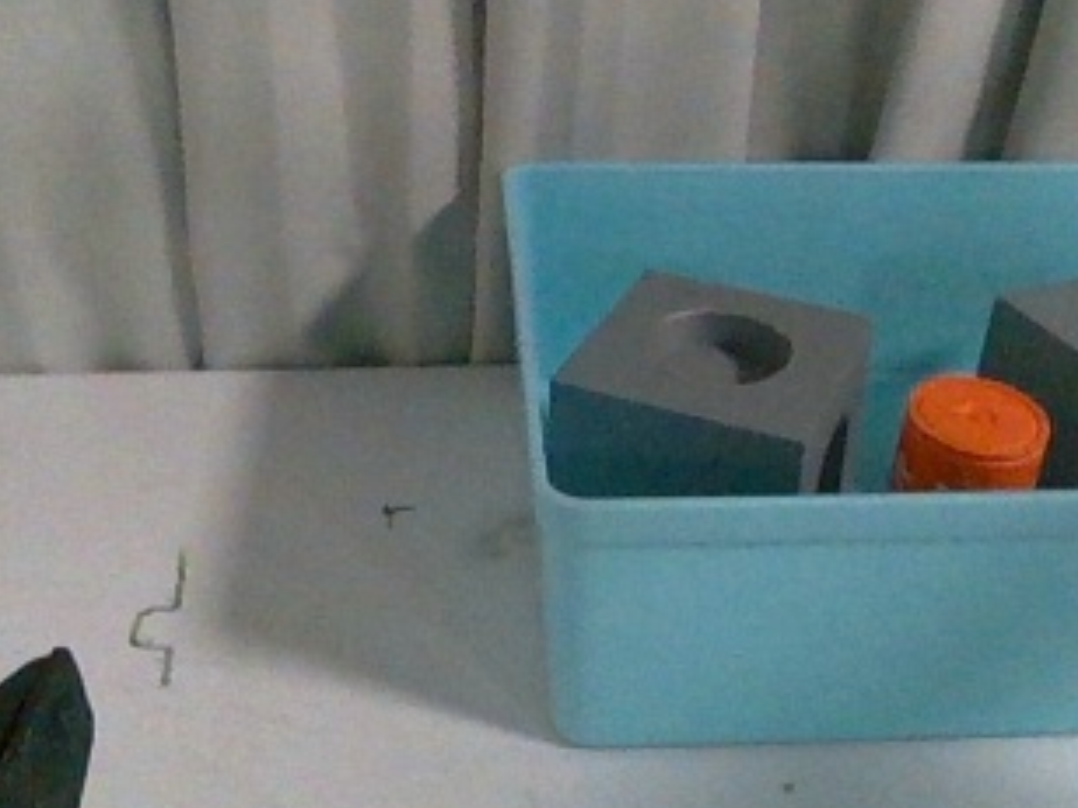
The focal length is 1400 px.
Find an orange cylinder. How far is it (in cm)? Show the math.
Position in the image: (978, 435)
Opposite edges: (901, 433), (1048, 433)
Span in pixels = 1048 - 901 = 147 px
Real span ≈ 4.6 cm
Distance = focal length · real span / span in pixels = 1400 · 4.6 / 147 = 43.8 cm
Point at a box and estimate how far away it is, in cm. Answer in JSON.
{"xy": [855, 617], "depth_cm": 40.4}
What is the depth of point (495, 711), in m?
0.45
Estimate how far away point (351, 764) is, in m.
0.43
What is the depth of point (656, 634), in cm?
40.3
